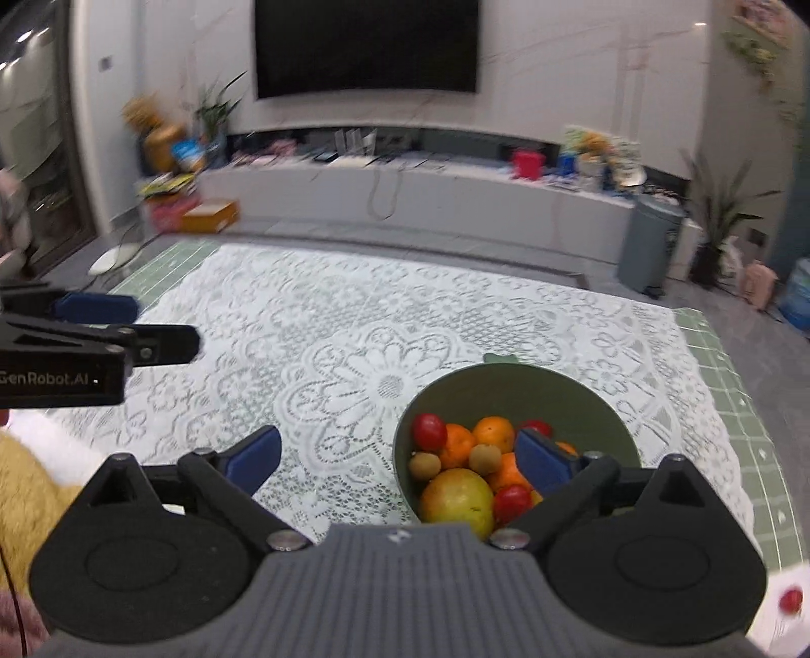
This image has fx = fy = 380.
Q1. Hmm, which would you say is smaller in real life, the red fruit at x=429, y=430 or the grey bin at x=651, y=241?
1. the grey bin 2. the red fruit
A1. 2

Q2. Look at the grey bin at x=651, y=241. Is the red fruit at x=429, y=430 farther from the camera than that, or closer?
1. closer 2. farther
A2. 1

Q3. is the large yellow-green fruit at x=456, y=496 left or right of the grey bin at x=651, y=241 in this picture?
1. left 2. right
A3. 1

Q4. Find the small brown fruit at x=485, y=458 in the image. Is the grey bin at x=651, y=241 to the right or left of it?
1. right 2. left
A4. 1

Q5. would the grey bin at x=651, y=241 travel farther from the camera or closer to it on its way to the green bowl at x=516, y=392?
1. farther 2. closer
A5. 2

